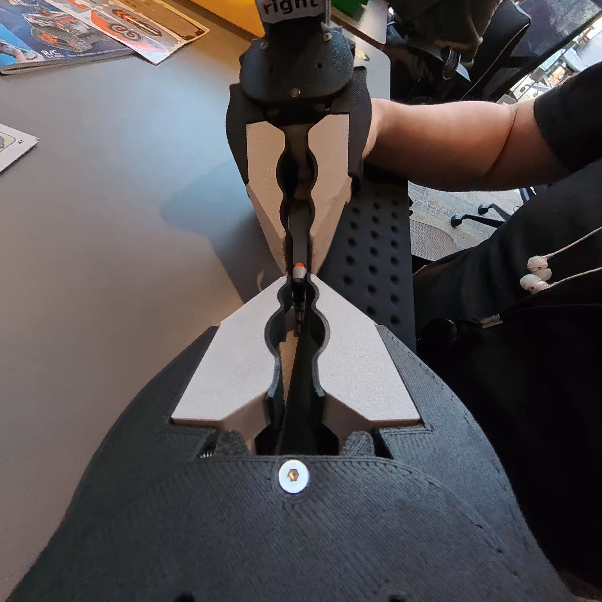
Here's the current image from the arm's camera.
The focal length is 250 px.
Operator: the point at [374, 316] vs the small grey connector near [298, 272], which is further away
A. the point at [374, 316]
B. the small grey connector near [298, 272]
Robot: A
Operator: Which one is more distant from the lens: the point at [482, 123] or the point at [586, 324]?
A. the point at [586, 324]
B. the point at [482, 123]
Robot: B
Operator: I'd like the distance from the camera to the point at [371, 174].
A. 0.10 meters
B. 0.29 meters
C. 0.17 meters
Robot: B
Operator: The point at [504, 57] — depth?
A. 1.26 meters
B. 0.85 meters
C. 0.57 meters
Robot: B
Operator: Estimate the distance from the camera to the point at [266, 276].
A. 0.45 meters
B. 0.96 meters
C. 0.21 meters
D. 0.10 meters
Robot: C
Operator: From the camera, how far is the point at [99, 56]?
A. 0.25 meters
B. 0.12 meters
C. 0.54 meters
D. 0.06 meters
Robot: A
